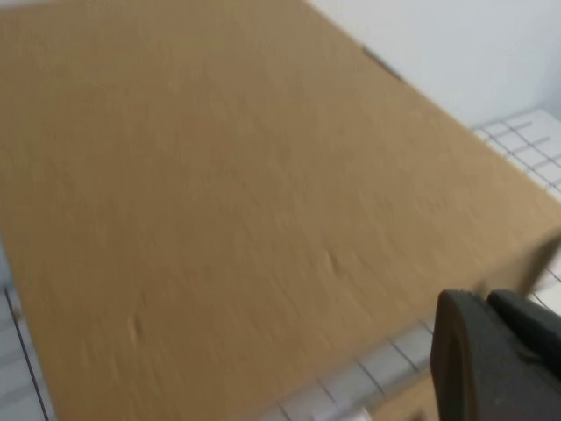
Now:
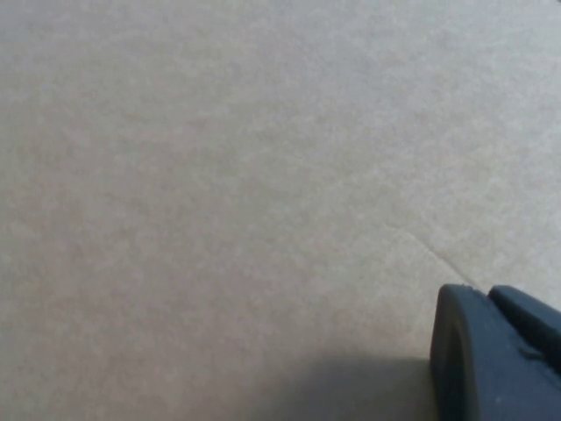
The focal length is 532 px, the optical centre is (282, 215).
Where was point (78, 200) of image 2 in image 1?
[84, 144]
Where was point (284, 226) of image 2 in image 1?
[184, 162]
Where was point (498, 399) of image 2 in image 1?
on the gripper
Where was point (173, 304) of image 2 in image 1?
[121, 189]
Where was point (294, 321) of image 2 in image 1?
[176, 199]
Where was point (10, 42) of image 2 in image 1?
[59, 68]
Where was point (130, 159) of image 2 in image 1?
[113, 128]
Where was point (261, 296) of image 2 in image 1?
[164, 189]
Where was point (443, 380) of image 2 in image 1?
on the gripper
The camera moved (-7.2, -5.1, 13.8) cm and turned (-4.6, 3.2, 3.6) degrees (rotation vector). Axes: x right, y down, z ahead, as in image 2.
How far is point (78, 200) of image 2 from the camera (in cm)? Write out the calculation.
Same point in image 1: (84, 144)
Lens distortion: small
With the camera's turn undone = (84, 144) rotated by (4.6, -3.2, -3.6) degrees = (41, 112)
Shift in y = 112 - 200 = -88 px
Pixels from centre = 112 - 215 = -103 px
Depth = (focal length × move down - pixels from centre × move ahead) / shift = (532 × (-5.1) - (-103) × 13.8) / (-88) = (-2713.2 - (-1421.4)) / (-88) = -1291.8 / (-88) = 14.7 cm
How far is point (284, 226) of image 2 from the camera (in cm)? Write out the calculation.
Same point in image 1: (184, 162)
Lens distortion: small
With the camera's turn undone = (184, 162) rotated by (4.6, -3.2, -3.6) degrees = (147, 125)
Shift in x = 147 - 284 = -137 px
Pixels from centre = 147 - 282 = -135 px
Depth = (focal length × move right - pixels from centre × move ahead) / shift = (532 × (-7.2) - (-135) × 13.8) / (-137) = (-3830.4 - (-1863)) / (-137) = -1967.4 / (-137) = 14.4 cm
